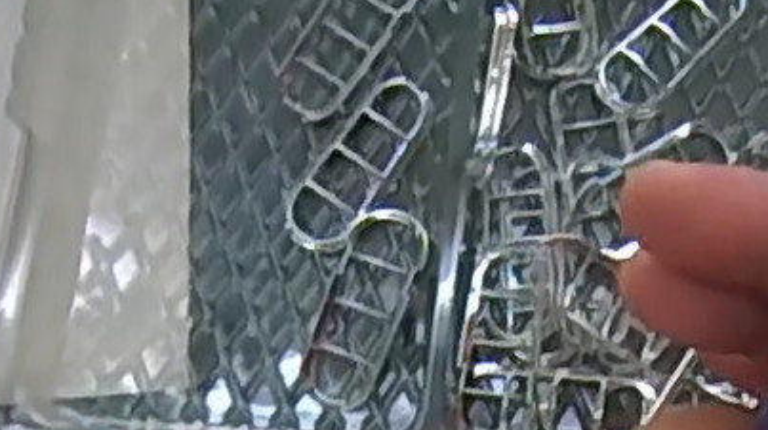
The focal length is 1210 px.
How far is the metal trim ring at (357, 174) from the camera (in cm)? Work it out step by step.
Endpoints: (419, 87), (296, 244)
Real size ≈ 5.5 cm
Apparent size = √((419 - 296)² + (244 - 87)²) = 199 px
Depth = focal length · real size / apparent size = 1210 · 5.5 / 199 = 33.4 cm
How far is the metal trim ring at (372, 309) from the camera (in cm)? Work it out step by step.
Endpoints: (402, 211), (322, 405)
Real size ≈ 5.6 cm
Apparent size = √((402 - 322)² + (405 - 211)²) = 210 px
Depth = focal length · real size / apparent size = 1210 · 5.6 / 210 = 32.3 cm
